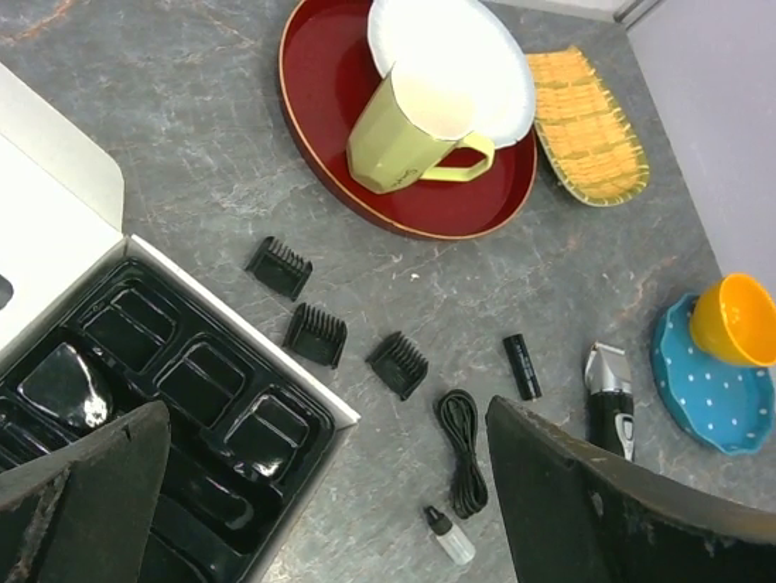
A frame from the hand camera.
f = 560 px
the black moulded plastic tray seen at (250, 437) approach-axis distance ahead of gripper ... 11 centimeters.
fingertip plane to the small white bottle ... 9 centimeters.
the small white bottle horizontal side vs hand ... Right.
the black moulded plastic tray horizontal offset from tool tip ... 6 centimeters left.
